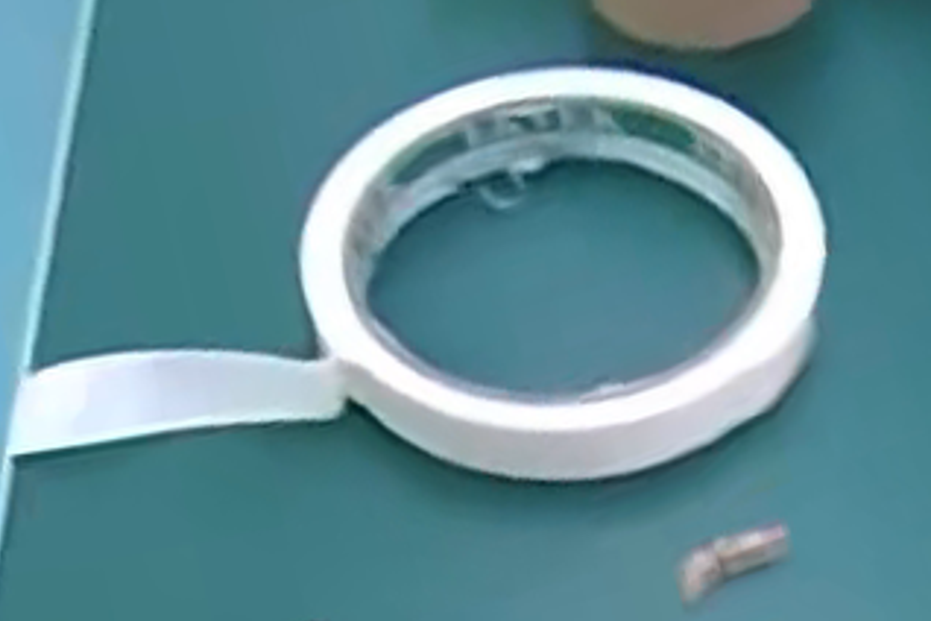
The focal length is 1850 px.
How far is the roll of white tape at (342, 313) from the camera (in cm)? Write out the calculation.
Edges: (21, 379), (801, 374)
Physical size ≈ 14.6 cm
Apparent size = sqrt((801 - 21)^2 + (379 - 374)^2) = 780 px
Depth = focal length * physical size / apparent size = 1850 * 14.6 / 780 = 34.6 cm
